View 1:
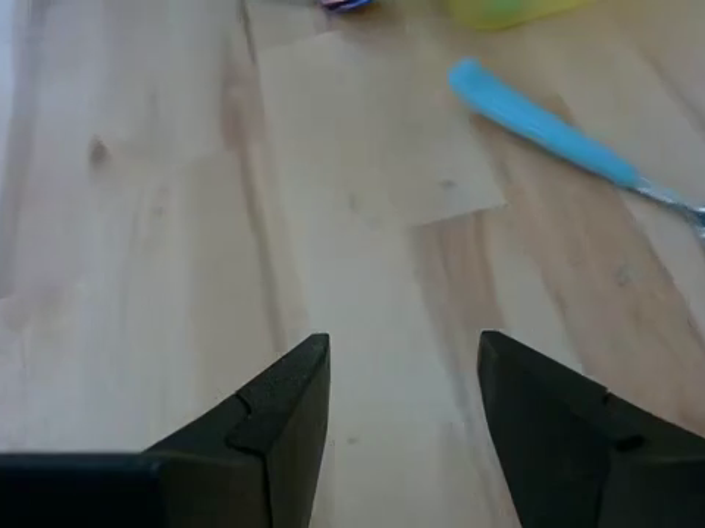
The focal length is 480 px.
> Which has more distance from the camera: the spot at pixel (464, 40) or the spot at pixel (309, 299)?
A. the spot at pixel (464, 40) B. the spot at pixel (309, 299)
A
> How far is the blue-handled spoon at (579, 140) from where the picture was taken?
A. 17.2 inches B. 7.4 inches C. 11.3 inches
B
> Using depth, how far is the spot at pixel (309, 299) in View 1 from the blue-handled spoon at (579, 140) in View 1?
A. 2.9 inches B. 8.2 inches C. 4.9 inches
C
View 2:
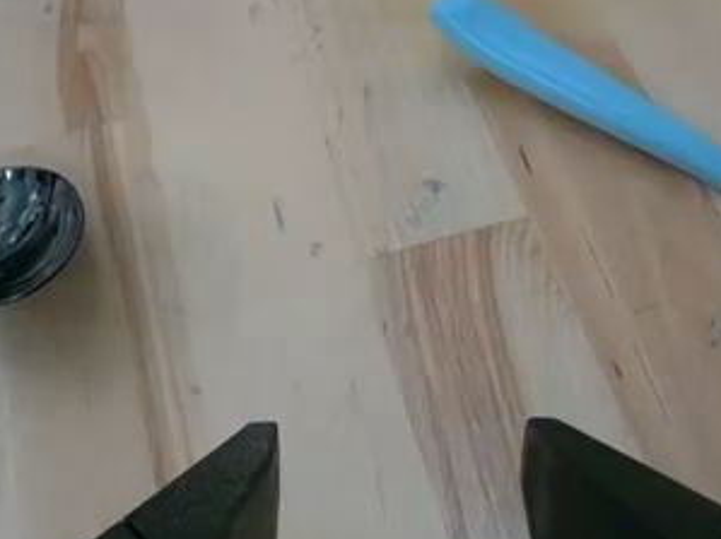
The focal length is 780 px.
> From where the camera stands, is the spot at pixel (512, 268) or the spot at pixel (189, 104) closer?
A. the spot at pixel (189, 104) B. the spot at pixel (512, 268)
B
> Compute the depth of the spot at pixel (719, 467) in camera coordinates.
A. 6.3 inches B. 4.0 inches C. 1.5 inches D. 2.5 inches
A
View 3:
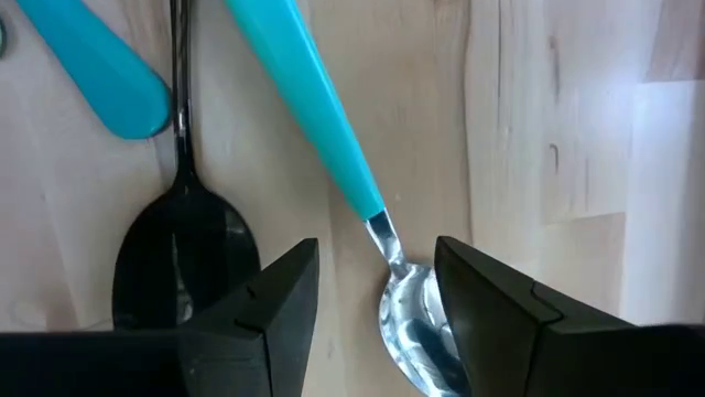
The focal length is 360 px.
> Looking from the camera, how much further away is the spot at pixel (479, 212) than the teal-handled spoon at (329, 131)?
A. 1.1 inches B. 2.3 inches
A
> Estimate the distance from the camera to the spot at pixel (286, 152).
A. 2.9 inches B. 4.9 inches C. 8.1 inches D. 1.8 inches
B
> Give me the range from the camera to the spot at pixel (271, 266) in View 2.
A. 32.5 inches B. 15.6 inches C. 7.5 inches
C
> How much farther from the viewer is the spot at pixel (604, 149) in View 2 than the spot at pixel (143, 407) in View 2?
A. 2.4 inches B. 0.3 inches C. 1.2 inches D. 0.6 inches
C
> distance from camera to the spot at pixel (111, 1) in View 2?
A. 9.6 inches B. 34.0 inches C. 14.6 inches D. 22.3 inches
A
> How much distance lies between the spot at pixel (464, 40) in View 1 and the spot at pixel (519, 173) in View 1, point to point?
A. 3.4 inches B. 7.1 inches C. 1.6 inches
A
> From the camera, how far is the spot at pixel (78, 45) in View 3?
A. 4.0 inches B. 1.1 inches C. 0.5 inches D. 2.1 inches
A
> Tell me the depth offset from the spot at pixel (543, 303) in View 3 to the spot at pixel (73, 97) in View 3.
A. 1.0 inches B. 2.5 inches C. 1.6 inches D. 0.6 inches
C
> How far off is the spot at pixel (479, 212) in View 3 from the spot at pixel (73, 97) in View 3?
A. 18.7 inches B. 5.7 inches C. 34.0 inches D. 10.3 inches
B
